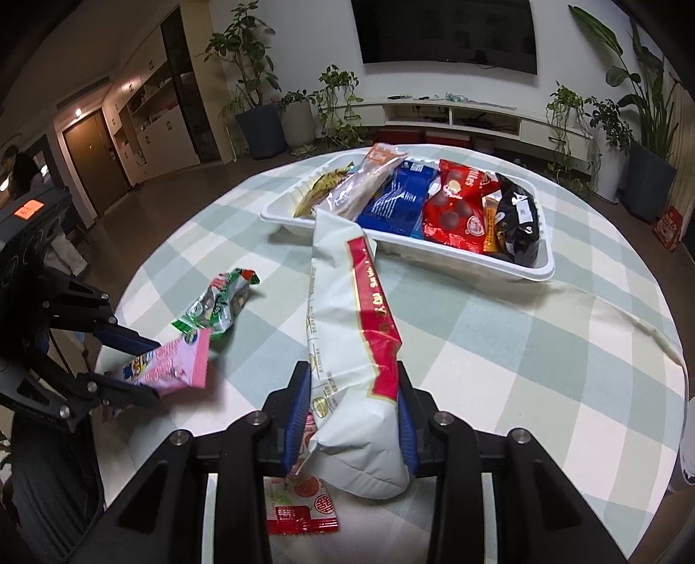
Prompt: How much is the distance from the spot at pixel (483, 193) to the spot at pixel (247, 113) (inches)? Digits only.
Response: 97.8

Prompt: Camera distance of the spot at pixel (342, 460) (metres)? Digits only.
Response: 0.087

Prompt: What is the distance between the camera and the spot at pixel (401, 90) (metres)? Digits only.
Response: 1.581

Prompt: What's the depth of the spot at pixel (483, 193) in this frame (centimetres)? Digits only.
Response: 21.0

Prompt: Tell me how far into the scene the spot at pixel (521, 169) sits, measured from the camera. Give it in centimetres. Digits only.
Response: 34.5

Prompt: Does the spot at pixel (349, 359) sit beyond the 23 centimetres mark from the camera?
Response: no

